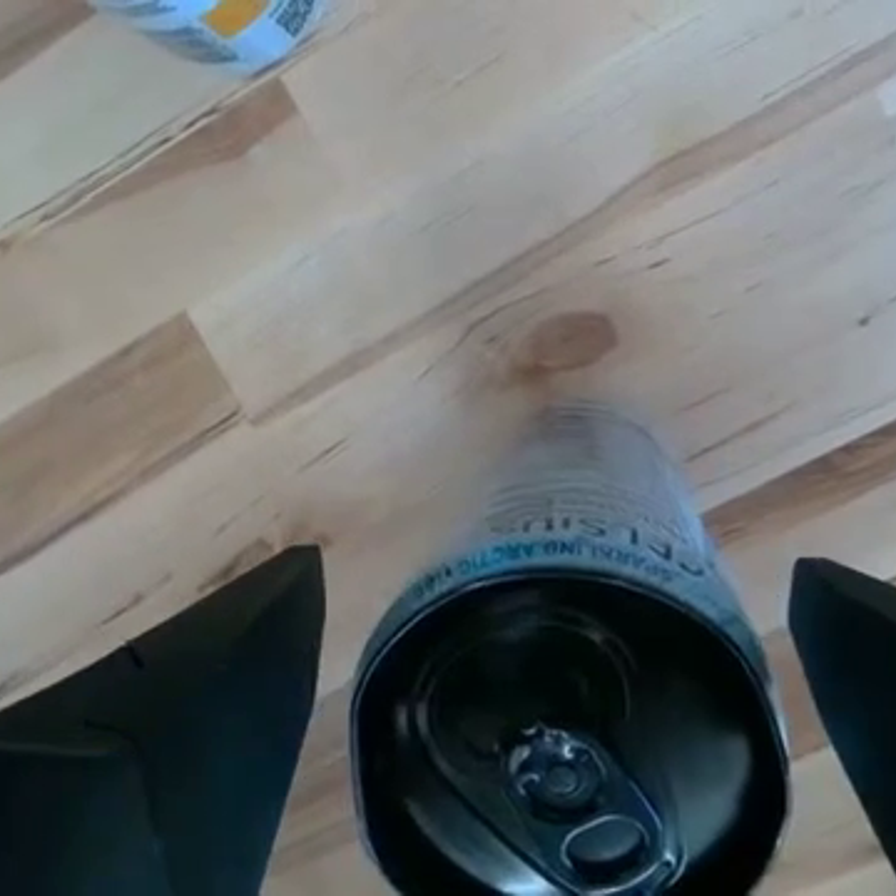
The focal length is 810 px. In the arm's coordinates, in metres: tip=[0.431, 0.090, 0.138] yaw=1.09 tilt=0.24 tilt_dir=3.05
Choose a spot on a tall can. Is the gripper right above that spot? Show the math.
Tall can: at (571, 755)
Going straight down, the gripper lands at: (579, 583)
Offset right in the picture: about -0.001 m
Offset up in the picture: about -0.017 m
Picture right, in the arm's axes = (cos(yaw), sin(yaw)) = (cos(1.09), sin(1.09)) = (0.462, 0.887)
Picture up, in the arm's axes = (-sin(yaw), cos(yaw)) = (-0.887, 0.462)
Move = offset right * picture right + offset up * picture up = -0.001 * (0.462, 0.887) + (-0.017) * (-0.887, 0.462) = (0.015, -0.009) m
Target = tip + move = (0.431, 0.090) + (0.015, -0.009) = (0.446, 0.081) m
Length of the move = sqrt(0.015^2 + (-0.009)^2) = 0.017 m
Lined up (within 0.02 m)? 0.017 < 0.02, so yes
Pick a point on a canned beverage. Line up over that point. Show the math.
Canned beverage: at (240, 46)
Going straight down, the gripper lands at: (579, 583)
Offset right in the picture: about -0.091 m
Offset up in the picture: about 0.109 m
Picture right, in the arm's axes = (cos(yaw), sin(yaw)) = (cos(1.09), sin(1.09)) = (0.462, 0.887)
Picture up, in the arm's axes = (-sin(yaw), cos(yaw)) = (-0.887, 0.462)
Move = offset right * picture right + offset up * picture up = -0.091 * (0.462, 0.887) + 0.109 * (-0.887, 0.462) = (-0.139, -0.030) m
Target = tip + move = (0.431, 0.090) + (-0.139, -0.030) = (0.292, 0.060) m
Length of the move = sqrt((-0.139)^2 + (-0.030)^2) = 0.142 m
Lined up before moving (within 0.02 m)? 0.142 >= 0.02, so no
